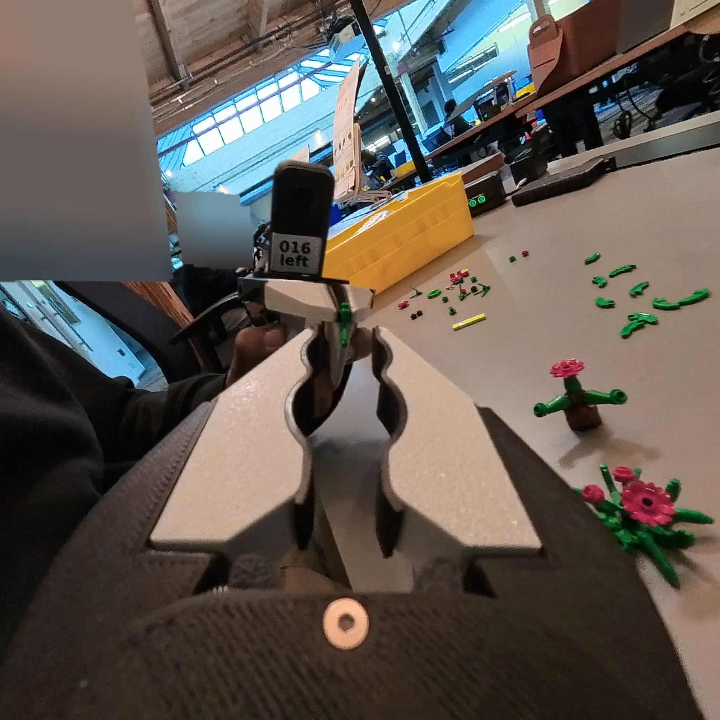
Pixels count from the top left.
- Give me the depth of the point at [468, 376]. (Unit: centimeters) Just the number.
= 29.8
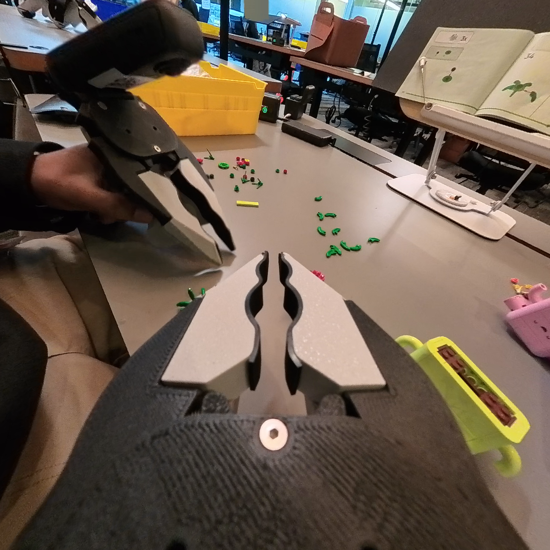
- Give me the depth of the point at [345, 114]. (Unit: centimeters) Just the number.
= 206.0
